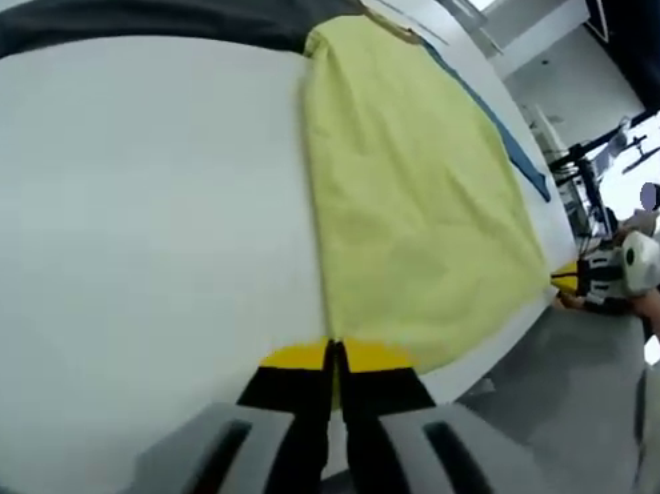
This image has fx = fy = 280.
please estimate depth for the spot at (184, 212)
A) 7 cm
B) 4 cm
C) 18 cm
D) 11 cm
D) 11 cm
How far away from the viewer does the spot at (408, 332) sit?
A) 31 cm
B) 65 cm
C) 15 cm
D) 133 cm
C) 15 cm
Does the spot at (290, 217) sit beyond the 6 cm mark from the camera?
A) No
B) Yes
B) Yes
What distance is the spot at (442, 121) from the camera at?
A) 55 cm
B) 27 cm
B) 27 cm
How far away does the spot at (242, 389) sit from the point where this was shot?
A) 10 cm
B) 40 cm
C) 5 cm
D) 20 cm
A) 10 cm
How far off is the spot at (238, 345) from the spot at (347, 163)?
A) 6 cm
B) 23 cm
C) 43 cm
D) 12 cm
D) 12 cm
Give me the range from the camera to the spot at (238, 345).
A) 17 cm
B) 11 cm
B) 11 cm
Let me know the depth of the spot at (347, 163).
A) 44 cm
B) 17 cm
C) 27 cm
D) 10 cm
B) 17 cm
